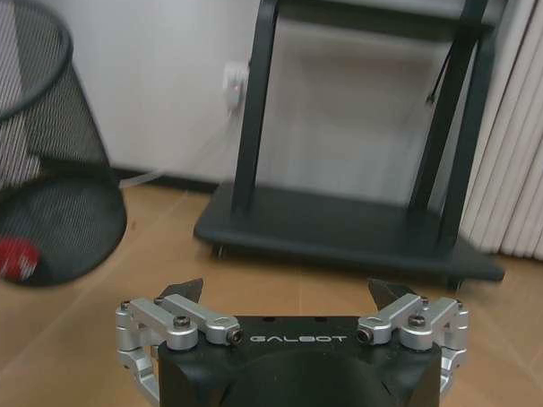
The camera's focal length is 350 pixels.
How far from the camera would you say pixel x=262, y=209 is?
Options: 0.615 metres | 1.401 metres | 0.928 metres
0.928 metres
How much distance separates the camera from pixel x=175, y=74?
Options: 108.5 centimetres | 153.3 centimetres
108.5 centimetres
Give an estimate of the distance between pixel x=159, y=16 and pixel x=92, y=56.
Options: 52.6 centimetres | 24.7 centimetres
24.7 centimetres
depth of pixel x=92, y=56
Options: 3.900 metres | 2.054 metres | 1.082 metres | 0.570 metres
1.082 metres
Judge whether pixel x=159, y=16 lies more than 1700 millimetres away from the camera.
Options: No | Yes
No
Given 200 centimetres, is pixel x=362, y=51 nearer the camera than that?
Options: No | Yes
Yes
